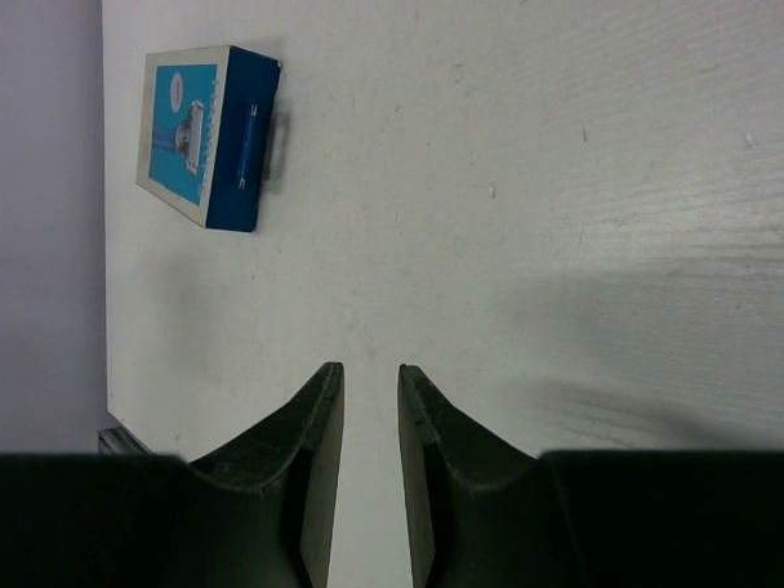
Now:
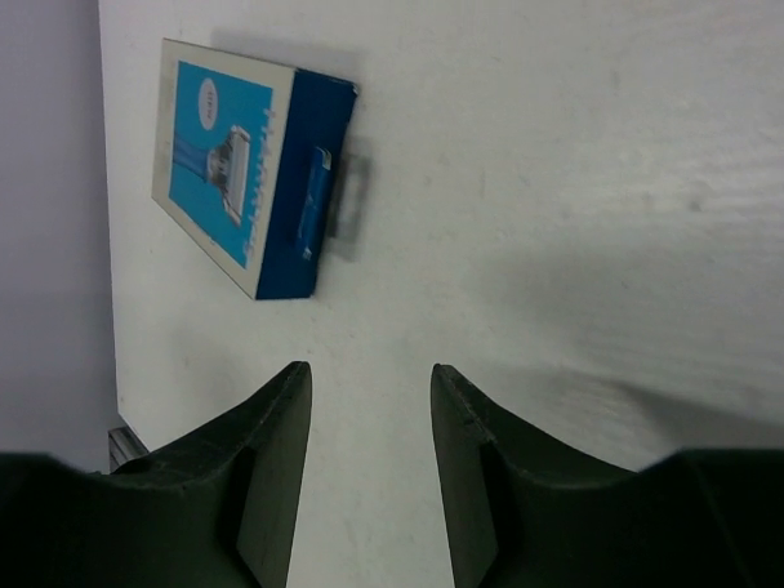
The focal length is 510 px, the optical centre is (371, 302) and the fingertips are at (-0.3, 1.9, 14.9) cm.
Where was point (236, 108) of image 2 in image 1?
[195, 88]
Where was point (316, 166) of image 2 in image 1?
[248, 117]
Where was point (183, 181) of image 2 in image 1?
[159, 159]
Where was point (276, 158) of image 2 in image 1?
[219, 114]
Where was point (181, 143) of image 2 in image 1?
[157, 130]
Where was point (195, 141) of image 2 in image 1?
[167, 124]
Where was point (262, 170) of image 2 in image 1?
[210, 127]
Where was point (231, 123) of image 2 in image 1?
[191, 100]
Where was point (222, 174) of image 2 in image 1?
[185, 142]
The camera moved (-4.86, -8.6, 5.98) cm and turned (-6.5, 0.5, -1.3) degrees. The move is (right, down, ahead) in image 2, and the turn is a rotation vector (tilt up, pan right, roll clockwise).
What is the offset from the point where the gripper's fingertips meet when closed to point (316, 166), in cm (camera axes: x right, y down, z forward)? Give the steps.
In image 1: (248, 117)
Lens distortion: small
With the camera's turn undone = (248, 117) rotated by (6.5, -0.5, 1.3) degrees = (242, 45)
Parallax in y = 45 − 166 = -121 px
Pixels from centre = 45 − 302 = -257 px
Depth = (focal length × move down − pixels from centre × move ahead) / parallax = (510 × (-8.6) − (-257) × 5.98) / (-121) = (-4386 − (-1536.86)) / (-121) = -2849.14 / (-121) = 23.5 cm
Right of the camera = (x − centre x) × depth / focal length = (316 − 371) × 23.5 / 510 = -2.5 cm
Down from the camera = (y − centre y) × depth / focal length = (166 − 302) × 23.5 / 510 = -6.3 cm
Offset = (right, down, depth) − fingertips = (-2.5, -6.3, 23.5) − (-0.3, 1.9, 14.9) = (-2.2, -8.2, 8.6) cm
Between the fingers? no
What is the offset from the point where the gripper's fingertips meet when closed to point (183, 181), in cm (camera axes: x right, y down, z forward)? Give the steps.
In image 1: (159, 159)
Lens distortion: small
With the camera's turn undone = (159, 159) rotated by (6.5, -0.5, 1.3) degrees = (149, 88)
Parallax in y = 88 − 181 = -93 px
Pixels from centre = 88 − 302 = -214 px
Depth = (focal length × move down − pixels from centre × move ahead) / parallax = (510 × (-8.6) − (-214) × 5.98) / (-93) = (-4386 − (-1279.72)) / (-93) = -3106.28 / (-93) = 33.4 cm
Right of the camera = (x − centre x) × depth / focal length = (183 − 371) × 33.4 / 510 = -12.3 cm
Down from the camera = (y − centre y) × depth / focal length = (181 − 302) × 33.4 / 510 = -7.9 cm
Offset = (right, down, depth) − fingertips = (-12.3, -7.9, 33.4) − (-0.3, 1.9, 14.9) = (-12.0, -9.8, 18.5) cm
Between the fingers? no
